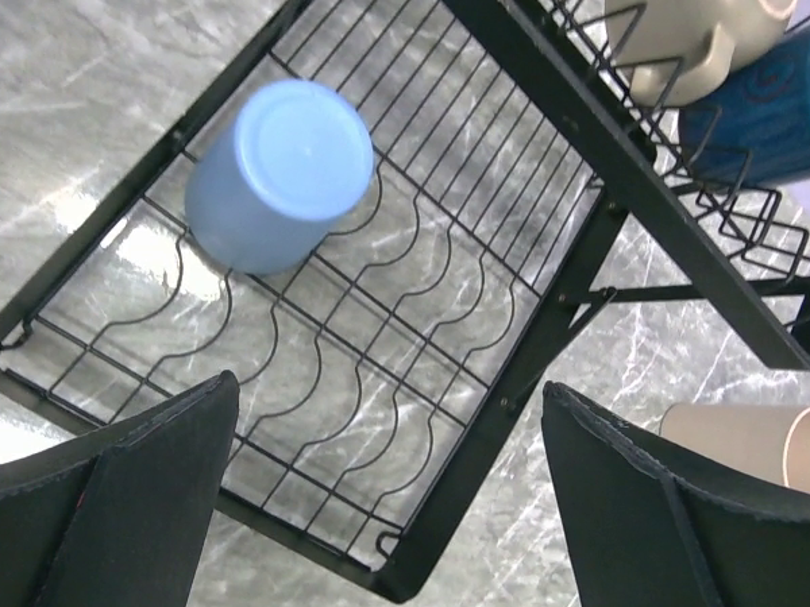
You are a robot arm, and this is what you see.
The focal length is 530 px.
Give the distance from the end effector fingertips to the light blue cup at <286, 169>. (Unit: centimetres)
11.8 centimetres
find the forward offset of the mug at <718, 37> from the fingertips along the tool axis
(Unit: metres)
0.133 metres
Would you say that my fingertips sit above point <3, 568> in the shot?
yes
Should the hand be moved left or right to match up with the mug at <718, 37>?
right
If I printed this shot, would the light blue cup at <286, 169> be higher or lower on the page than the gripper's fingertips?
higher
